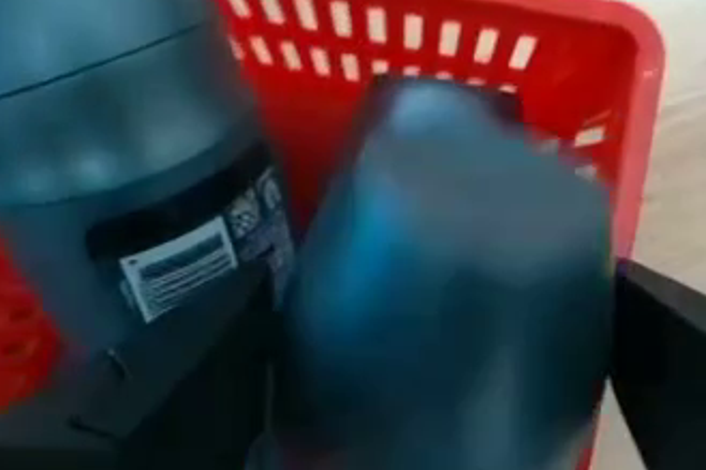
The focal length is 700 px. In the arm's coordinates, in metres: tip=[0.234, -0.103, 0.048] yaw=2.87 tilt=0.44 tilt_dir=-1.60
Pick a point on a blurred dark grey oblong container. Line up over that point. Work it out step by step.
Blurred dark grey oblong container: pixel (440, 290)
Spot straight below the gripper: (450, 302)
Gap right in the picture ≈ 0.000 m
Gap up in the picture ≈ 0.005 m
Picture right, in the arm's axes = (cos(yaw), sin(yaw)) = (cos(2.87), sin(2.87)) = (-0.963, 0.268)
Picture up, in the arm's axes = (-sin(yaw), cos(yaw)) = (-0.268, -0.963)
Move = gap right · picture right + gap up · picture up = 0.000 · (-0.963, 0.268) + 0.005 · (-0.268, -0.963) = (-0.001, -0.005) m
New position = tip + move = (0.234, -0.103) + (-0.001, -0.005) = (0.233, -0.108) m
Length of the move = √((-0.001)² + (-0.005)²) = 0.005 m
Lined up before moving (within 0.02 m)? 0.005 < 0.02, so yes
